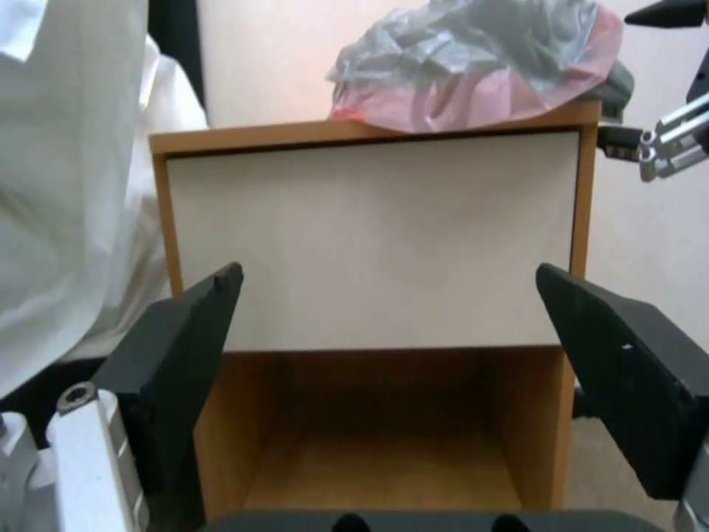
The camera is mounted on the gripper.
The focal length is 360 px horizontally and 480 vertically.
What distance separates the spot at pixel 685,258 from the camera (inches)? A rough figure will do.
I'd estimate 24 in.
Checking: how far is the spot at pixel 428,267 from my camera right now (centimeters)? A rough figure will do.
It's roughly 32 cm from the lens.
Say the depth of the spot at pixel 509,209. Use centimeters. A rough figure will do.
Around 31 cm.
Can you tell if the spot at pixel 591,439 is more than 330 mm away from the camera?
Yes.
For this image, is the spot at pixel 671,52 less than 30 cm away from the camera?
No.
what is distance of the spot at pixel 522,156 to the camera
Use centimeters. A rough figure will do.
Depth: 30 cm.
